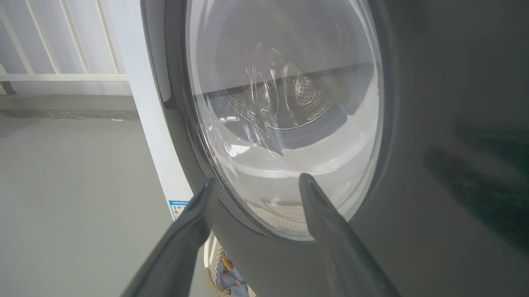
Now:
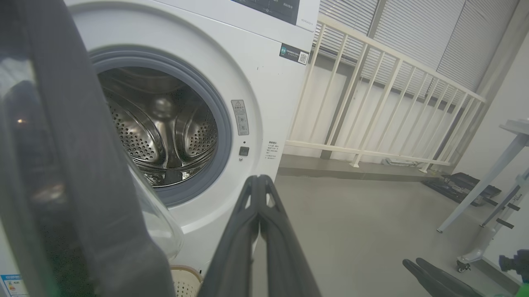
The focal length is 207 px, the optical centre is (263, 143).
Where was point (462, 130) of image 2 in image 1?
out of view
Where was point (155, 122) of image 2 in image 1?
[268, 70]
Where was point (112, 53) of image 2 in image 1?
out of view
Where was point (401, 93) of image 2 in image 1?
out of view
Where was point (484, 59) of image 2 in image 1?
out of view
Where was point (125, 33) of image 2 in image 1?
out of view
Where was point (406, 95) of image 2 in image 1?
out of view
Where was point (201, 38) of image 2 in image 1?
out of view
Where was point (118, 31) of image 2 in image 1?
out of view
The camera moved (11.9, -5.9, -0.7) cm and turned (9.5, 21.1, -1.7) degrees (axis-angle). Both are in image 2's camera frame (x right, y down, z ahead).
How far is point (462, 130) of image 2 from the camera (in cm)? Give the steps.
In image 1: out of view, so can't triangulate
Estimated depth: about 159.7 cm
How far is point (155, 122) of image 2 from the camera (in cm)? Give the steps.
In image 1: (268, 70)
Lens distortion: small
Without the rotation = (268, 70) rotated by (-9.5, -21.1, 1.7) degrees = (192, 103)
Shift in x = 192 - 155 = 37 px
Pixels from centre = 192 - 263 = -71 px
Depth = (focal length * move right - pixels from centre * move ahead) / shift = (207 * 11.9 - (-71) * (-0.7)) / 37 = (2463.3 - 49.7) / 37 = 2413.6 / 37 = 65.2 cm
